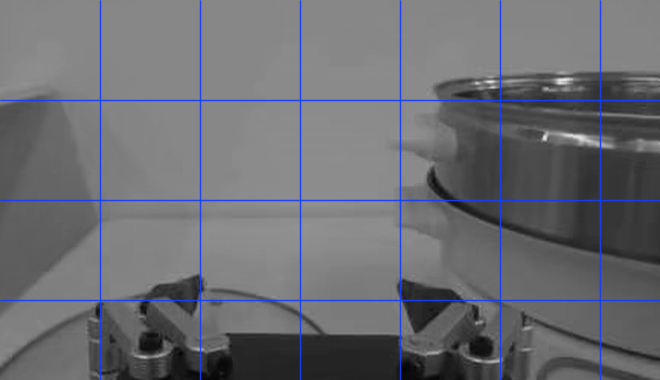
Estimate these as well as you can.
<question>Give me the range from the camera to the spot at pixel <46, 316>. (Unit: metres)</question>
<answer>0.494</answer>
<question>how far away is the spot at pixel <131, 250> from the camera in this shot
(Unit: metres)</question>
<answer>0.627</answer>
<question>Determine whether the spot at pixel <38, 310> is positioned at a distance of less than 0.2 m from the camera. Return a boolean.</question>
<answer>false</answer>
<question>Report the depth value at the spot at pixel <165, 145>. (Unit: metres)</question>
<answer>0.708</answer>
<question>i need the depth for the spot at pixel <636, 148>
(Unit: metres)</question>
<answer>0.261</answer>
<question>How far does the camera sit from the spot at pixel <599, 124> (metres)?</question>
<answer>0.270</answer>
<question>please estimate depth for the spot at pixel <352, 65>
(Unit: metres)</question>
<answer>0.686</answer>
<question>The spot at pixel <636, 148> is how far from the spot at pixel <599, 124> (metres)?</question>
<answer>0.020</answer>
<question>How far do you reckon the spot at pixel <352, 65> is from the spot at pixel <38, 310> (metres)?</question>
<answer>0.484</answer>
